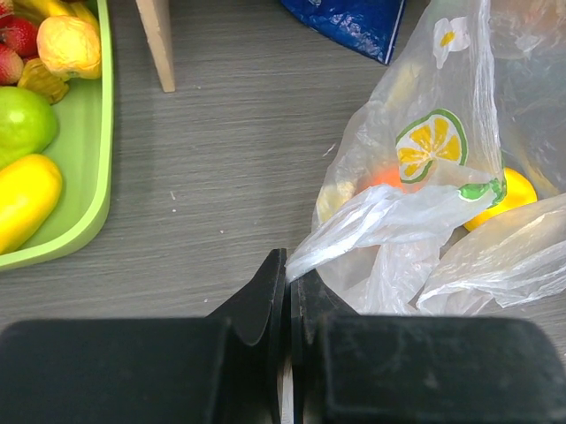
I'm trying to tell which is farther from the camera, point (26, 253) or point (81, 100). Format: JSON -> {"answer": "point (81, 100)"}
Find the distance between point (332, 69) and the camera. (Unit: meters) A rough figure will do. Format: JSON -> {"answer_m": 0.50}
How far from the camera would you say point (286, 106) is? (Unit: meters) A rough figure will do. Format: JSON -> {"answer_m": 0.47}
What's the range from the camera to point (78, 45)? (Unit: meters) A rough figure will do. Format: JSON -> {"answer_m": 0.37}
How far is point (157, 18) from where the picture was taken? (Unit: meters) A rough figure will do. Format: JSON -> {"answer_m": 0.37}
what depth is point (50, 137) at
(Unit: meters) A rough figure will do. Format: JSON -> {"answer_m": 0.40}
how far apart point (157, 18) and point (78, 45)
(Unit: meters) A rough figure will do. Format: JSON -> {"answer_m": 0.08}
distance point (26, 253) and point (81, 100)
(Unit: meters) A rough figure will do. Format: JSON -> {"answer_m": 0.21}
